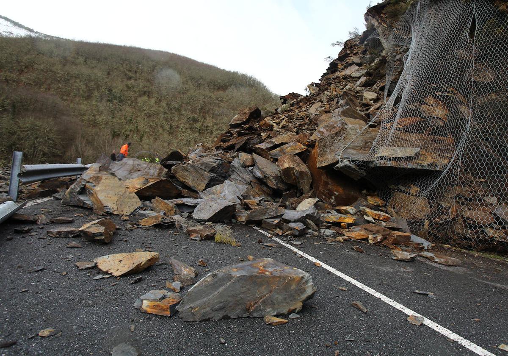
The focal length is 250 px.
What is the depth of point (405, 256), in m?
3.592
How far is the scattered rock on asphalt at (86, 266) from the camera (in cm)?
254.9
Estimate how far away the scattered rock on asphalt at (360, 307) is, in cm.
218.6
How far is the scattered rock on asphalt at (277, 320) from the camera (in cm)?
187.7
